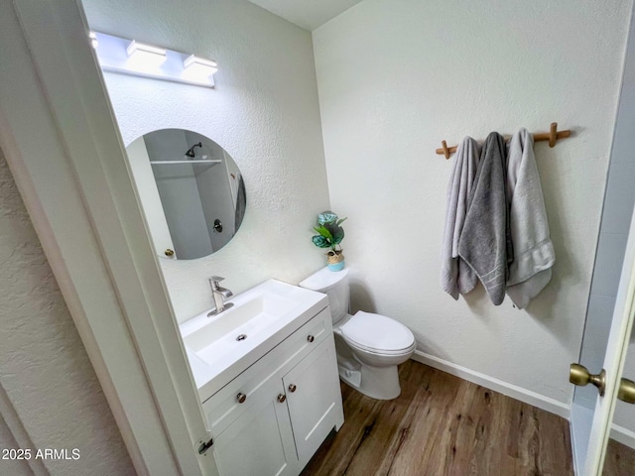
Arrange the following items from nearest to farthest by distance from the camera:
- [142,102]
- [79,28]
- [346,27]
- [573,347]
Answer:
[79,28] < [142,102] < [573,347] < [346,27]

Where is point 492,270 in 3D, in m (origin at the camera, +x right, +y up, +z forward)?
(0.87, -0.16, 1.30)

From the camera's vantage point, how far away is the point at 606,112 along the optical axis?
3.46ft

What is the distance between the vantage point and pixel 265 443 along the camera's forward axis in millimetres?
1072

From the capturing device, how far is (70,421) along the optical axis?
39 cm

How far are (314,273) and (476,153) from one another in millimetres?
1230

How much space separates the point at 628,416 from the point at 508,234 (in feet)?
2.44

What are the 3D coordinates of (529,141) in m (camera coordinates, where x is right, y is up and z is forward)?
(0.95, 0.44, 1.17)

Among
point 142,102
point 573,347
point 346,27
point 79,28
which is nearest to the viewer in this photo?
point 79,28

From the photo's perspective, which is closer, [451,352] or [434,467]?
[434,467]

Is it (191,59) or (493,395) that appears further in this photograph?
(493,395)

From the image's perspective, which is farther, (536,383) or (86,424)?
(536,383)

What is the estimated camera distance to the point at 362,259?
1.96 meters

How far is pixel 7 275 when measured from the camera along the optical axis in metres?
0.33

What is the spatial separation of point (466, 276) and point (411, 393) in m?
0.86

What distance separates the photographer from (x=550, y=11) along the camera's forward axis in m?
1.08

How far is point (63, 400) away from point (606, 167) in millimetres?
1817

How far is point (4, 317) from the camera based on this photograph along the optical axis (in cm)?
33

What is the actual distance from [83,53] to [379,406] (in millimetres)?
1957

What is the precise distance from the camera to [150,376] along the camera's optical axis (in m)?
0.42

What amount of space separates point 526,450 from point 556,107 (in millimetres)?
1636

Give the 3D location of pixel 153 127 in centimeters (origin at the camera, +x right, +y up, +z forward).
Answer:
(-72, 49, 115)

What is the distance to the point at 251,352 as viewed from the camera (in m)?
0.99
